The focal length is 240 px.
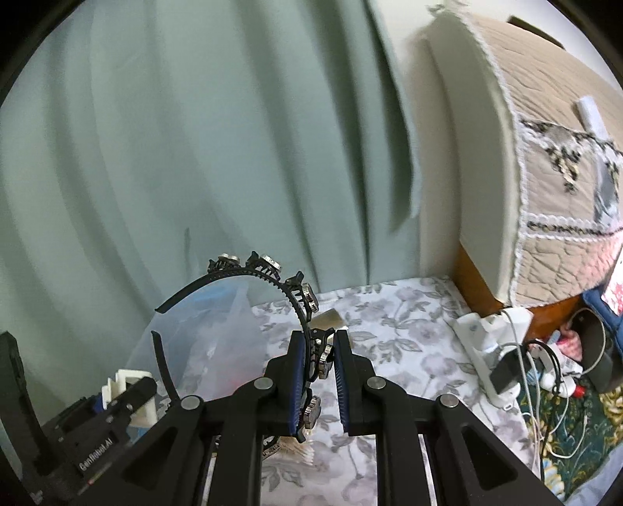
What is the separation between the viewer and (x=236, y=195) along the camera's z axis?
41.3 centimetres

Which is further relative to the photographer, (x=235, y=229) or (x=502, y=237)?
(x=235, y=229)

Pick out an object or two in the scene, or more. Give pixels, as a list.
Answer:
- quilt-covered headboard (545, 175)
- black jewelled headband (272, 280)

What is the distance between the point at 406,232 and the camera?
0.466 metres

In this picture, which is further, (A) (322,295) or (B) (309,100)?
(A) (322,295)

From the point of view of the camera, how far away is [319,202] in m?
0.406

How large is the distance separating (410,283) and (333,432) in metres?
0.368

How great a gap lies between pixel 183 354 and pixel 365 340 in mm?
405

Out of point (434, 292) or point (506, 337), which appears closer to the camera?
point (506, 337)

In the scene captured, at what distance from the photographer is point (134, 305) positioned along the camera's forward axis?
1.465 feet

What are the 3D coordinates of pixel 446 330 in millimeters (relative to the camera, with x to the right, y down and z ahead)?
(247, 107, 392)

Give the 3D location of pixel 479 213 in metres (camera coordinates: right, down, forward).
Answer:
(0.275, -0.099, 0.323)

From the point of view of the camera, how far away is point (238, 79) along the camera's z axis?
0.294 m

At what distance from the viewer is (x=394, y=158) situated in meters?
0.361

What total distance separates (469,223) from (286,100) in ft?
1.239

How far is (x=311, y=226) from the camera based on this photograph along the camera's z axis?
0.441 meters

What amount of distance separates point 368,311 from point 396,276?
4.49 inches

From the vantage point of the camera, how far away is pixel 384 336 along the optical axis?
42.9cm
